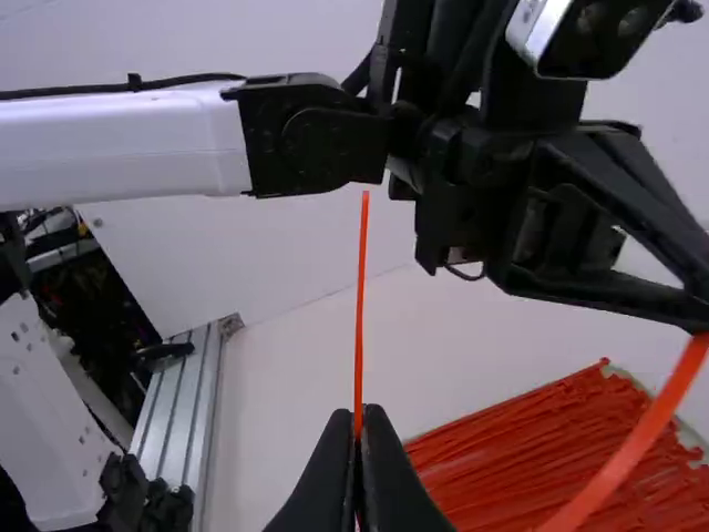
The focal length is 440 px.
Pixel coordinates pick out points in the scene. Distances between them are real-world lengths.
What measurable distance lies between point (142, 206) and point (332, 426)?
0.76 m

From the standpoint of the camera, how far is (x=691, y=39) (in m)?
0.50

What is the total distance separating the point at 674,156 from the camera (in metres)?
0.55

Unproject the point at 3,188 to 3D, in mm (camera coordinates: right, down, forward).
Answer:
(-185, -43, 226)

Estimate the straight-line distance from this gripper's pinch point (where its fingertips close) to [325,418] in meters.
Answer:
0.55

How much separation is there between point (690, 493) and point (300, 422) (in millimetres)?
449

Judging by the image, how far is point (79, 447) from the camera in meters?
0.34

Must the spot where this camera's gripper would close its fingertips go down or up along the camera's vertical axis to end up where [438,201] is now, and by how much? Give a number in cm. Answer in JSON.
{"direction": "up", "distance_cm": 6.3}

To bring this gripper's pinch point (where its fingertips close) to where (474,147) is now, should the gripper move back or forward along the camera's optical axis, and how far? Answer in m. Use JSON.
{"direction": "forward", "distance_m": 0.059}

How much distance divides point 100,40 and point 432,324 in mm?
656

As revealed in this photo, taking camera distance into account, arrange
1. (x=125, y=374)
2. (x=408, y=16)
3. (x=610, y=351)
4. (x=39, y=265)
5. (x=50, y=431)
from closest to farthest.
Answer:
(x=408, y=16) < (x=50, y=431) < (x=610, y=351) < (x=39, y=265) < (x=125, y=374)

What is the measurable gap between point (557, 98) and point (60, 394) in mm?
379

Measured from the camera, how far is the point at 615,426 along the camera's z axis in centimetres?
47.2

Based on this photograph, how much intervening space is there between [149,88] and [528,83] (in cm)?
20.6

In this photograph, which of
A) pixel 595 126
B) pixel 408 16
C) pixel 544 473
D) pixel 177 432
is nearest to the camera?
pixel 595 126

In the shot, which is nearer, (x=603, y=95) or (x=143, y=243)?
(x=603, y=95)

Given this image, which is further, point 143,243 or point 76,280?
point 76,280

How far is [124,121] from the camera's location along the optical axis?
219 millimetres

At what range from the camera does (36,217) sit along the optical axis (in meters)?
1.61

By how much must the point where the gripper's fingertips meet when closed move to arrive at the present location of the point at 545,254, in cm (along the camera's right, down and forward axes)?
(7.4, -4.1, 7.5)

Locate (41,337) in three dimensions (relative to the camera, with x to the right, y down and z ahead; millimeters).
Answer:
(-231, 49, 315)

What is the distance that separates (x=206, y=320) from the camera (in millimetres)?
854

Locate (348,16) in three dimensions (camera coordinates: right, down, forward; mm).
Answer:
(-12, -399, 674)

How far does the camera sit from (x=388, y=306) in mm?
793

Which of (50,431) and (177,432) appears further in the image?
(177,432)

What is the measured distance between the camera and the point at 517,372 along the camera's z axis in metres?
0.58

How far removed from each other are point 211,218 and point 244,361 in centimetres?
26.3
